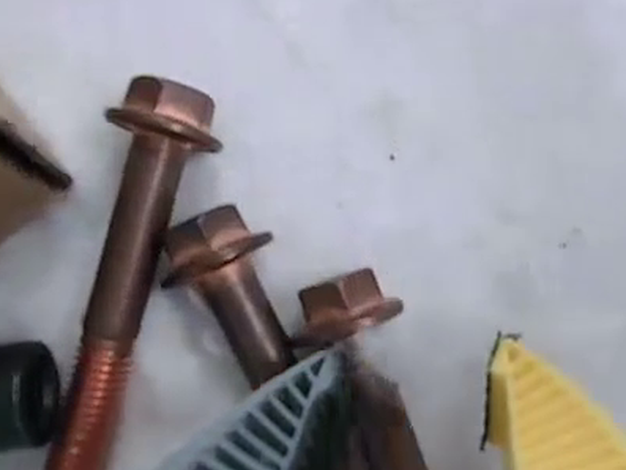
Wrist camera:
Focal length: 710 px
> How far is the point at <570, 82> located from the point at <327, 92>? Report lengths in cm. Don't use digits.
five centimetres
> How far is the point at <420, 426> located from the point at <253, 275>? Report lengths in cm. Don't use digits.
five centimetres
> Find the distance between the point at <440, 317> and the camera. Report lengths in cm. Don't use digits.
fifteen centimetres
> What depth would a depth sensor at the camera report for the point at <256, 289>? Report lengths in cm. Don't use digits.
fourteen centimetres
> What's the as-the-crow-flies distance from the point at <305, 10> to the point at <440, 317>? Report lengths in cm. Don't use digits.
seven centimetres
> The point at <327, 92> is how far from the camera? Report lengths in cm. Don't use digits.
fifteen centimetres
